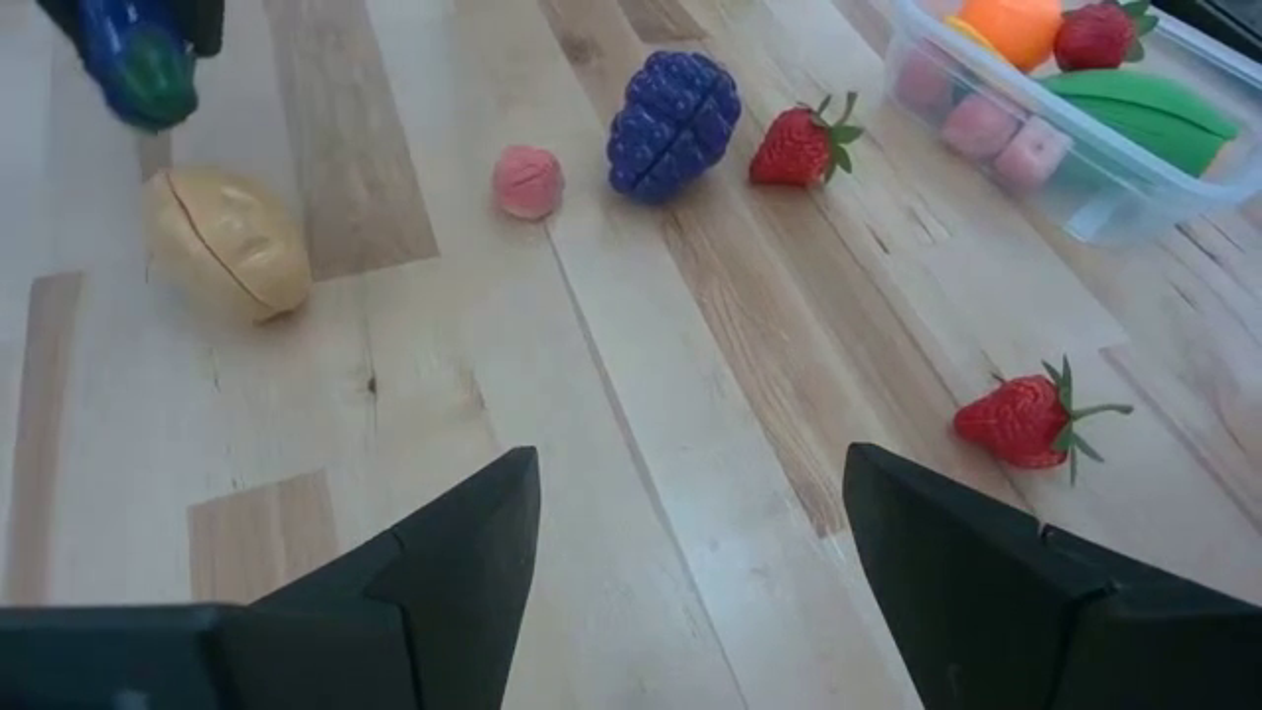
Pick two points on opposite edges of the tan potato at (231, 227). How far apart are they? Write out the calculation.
True size ≈ 4.1 cm
Edge pixels: (196, 299), (254, 184)
Apparent size = √((254 − 196)² + (299 − 184)²) = 129 px
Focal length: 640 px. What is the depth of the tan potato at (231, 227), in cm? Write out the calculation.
Distance = focal length × true size / apparent size = 640 × 4.1 / 129 = 20.3 cm
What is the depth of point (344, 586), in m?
0.061
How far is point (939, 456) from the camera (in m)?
0.228
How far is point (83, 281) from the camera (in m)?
0.221
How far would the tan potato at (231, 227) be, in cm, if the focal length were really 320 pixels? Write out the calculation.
Distance = focal length × true size / apparent size = 320 × 4.1 / 129 = 10.2 cm
